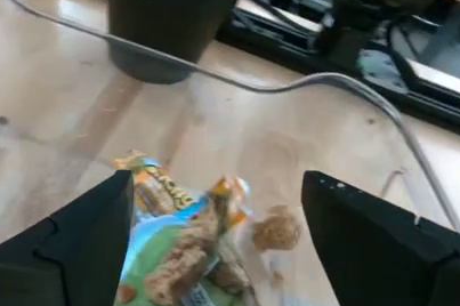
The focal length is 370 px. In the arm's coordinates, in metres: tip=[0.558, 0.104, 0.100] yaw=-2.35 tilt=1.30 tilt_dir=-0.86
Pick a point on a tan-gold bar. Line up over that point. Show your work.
Tan-gold bar: pixel (175, 223)
Where the gripper would land: (171, 280)
Error right in the image ≈ 0.001 m
Error up in the image ≈ 0.026 m
Image right, in the arm's axes = (cos(yaw), sin(yaw)) = (cos(-2.35), sin(-2.35)) = (-0.703, -0.711)
Image up, in the arm's axes = (-sin(yaw), cos(yaw)) = (0.711, -0.703)
Move = error right · image right + error up · image up = 0.001 · (-0.703, -0.711) + 0.026 · (0.711, -0.703) = (0.018, -0.019) m
New position = tip + move = (0.558, 0.104) + (0.018, -0.019) = (0.576, 0.085) m
Distance to move = √(0.018² + (-0.019)²) = 0.026 m
Lined up before moving (within 0.02 m)? 0.026 ≥ 0.02, so no
